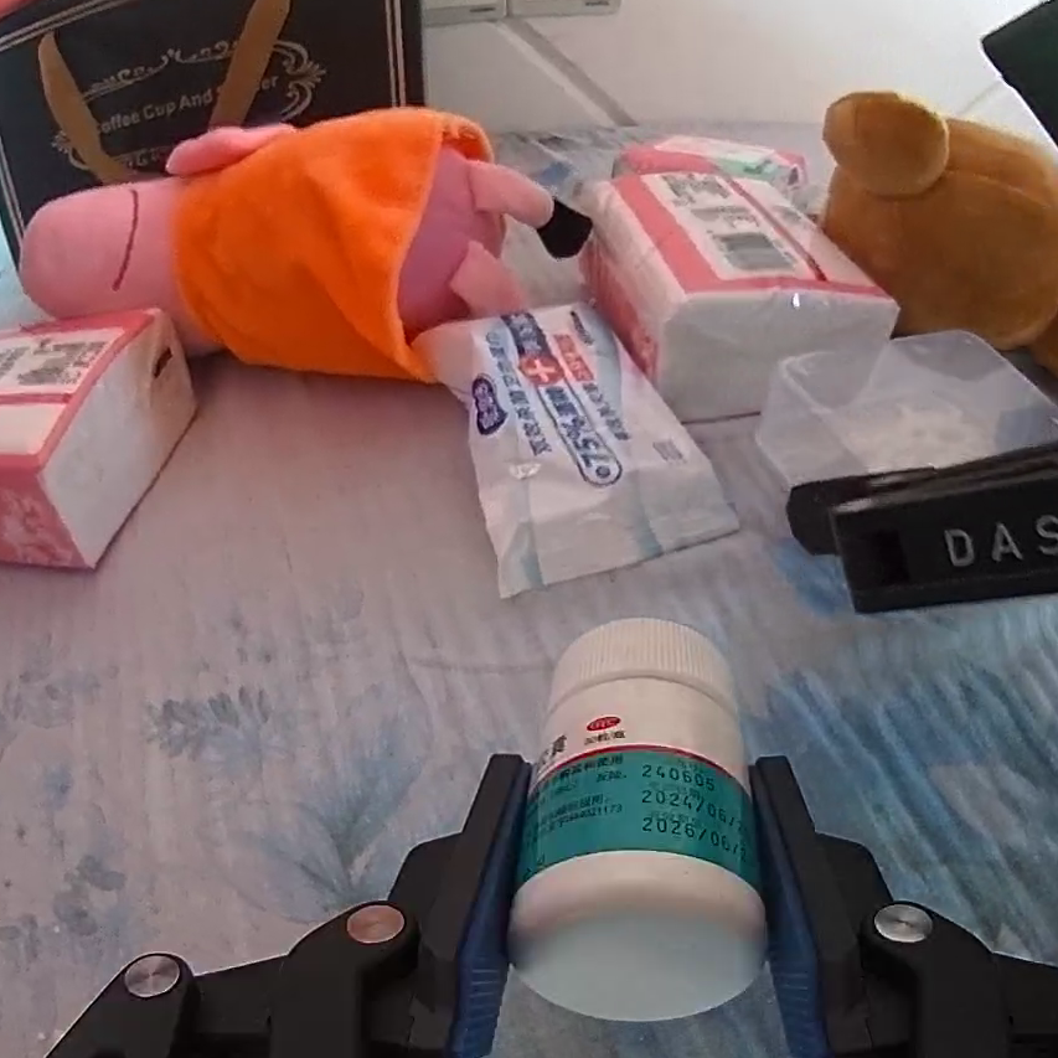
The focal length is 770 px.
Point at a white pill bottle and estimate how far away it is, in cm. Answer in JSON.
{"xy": [639, 914], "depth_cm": 8.3}
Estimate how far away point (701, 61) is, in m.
0.50
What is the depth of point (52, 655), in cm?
18.4
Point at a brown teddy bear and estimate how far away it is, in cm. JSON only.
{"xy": [955, 215], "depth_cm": 22.9}
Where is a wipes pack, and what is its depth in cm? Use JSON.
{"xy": [591, 478], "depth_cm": 21.4}
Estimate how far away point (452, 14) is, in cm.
41.5
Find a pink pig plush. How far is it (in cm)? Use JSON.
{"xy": [329, 243], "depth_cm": 20.4}
